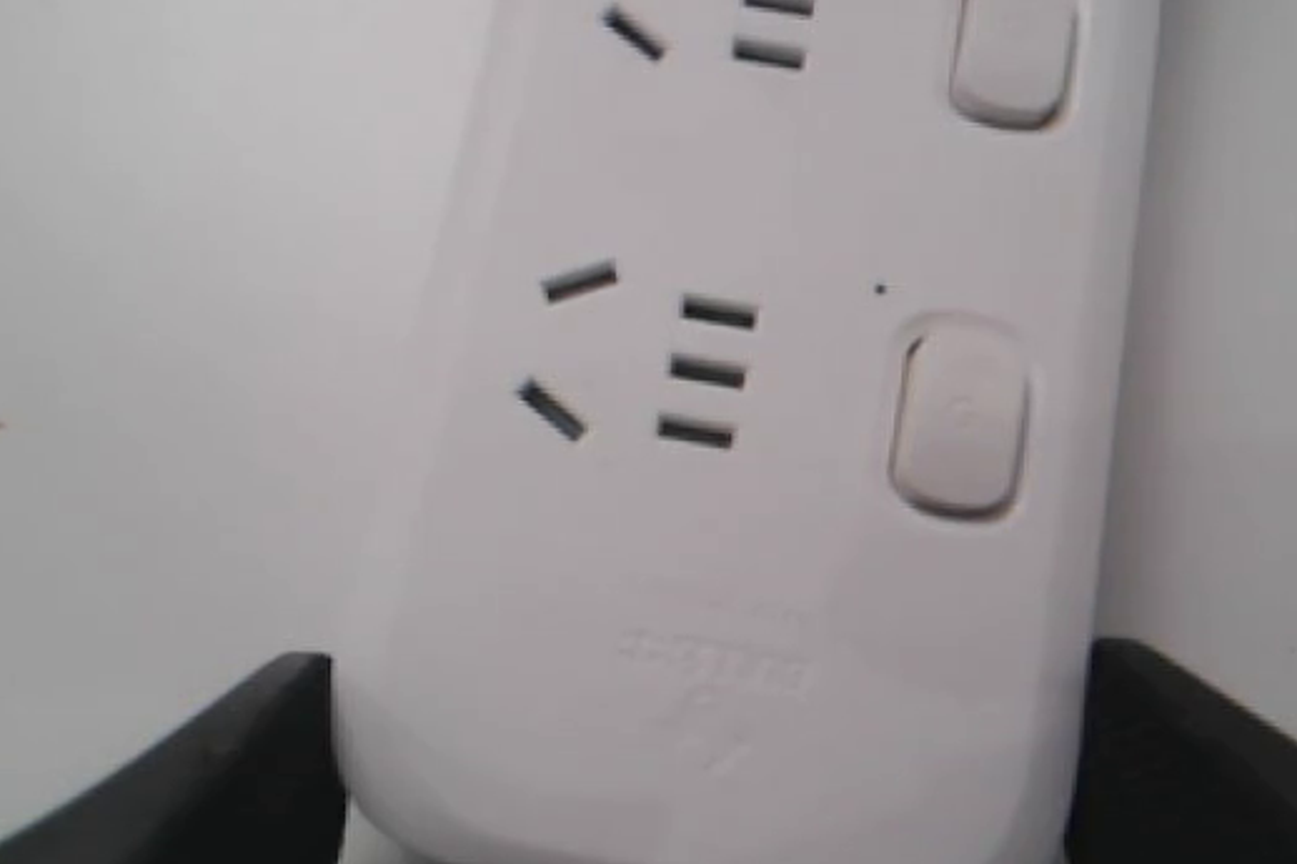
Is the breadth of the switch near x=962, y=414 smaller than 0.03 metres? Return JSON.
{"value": true}

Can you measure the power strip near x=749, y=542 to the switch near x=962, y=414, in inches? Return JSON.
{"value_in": 0.9}

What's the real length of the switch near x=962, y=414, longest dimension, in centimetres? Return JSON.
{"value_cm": 1.9}

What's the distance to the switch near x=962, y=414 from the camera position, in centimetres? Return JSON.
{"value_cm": 11.6}

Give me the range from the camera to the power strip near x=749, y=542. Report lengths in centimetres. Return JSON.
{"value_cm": 11.2}

